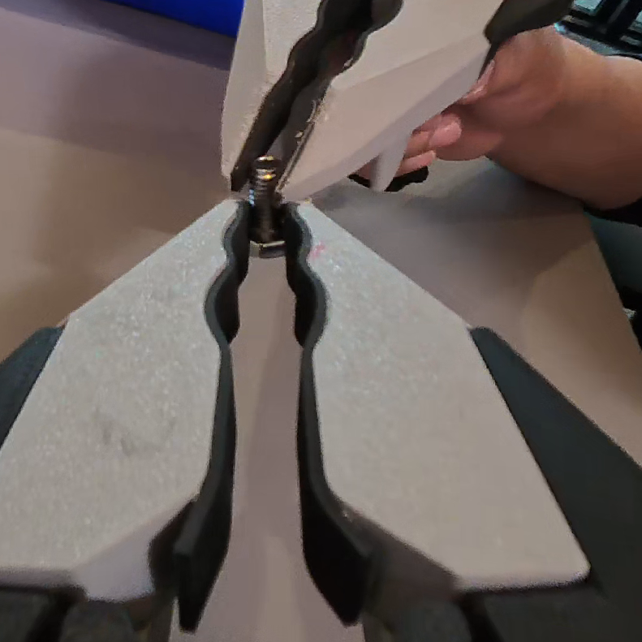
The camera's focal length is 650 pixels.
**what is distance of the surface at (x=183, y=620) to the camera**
Estimated at 0.169 m.

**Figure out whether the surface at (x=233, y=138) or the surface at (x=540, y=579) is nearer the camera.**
The surface at (x=540, y=579), it seems.

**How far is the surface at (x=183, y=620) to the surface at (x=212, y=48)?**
I get 0.300 m.

